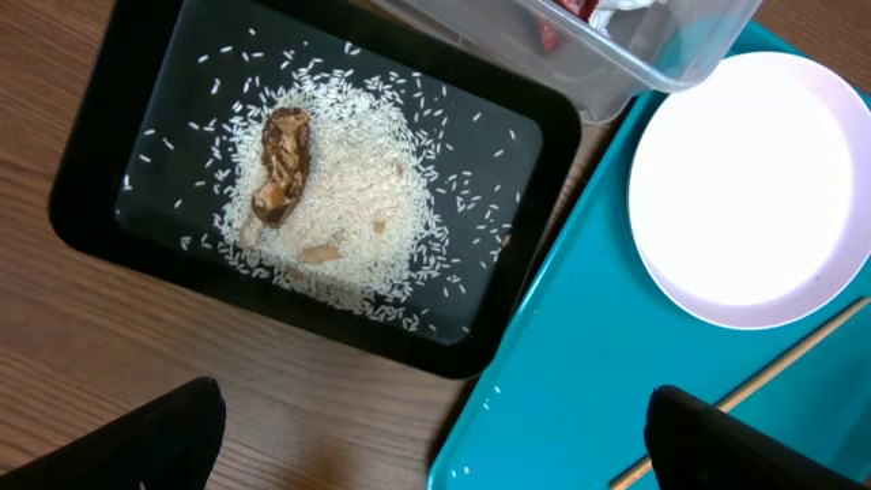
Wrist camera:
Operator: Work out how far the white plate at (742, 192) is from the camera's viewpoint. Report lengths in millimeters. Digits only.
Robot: 312
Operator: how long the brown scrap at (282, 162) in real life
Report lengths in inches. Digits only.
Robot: 2.9
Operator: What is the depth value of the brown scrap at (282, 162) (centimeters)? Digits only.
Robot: 26.3
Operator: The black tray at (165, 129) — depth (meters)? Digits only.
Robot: 0.279
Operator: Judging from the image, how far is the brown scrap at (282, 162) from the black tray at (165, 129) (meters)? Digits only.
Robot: 0.086
